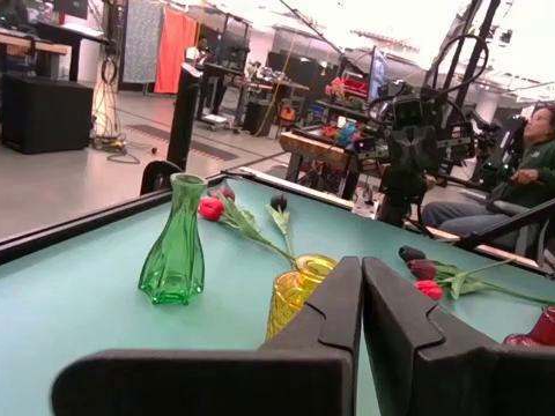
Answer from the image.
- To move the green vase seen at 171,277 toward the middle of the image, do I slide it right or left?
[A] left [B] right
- [B]
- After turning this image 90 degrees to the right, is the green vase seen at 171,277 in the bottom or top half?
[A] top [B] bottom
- [A]
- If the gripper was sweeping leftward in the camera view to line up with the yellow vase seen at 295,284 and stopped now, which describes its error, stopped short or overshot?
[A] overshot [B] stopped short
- [B]
